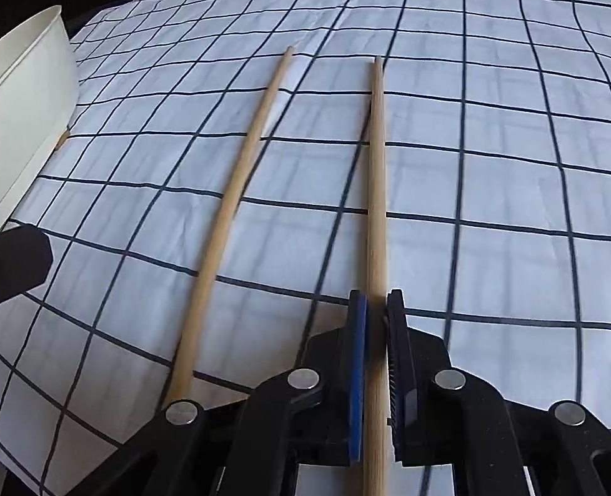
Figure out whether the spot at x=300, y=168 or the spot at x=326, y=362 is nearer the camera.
Closer: the spot at x=326, y=362
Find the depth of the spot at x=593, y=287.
Depth: 4.3 inches.
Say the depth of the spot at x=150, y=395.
Estimated at 5.0 inches.
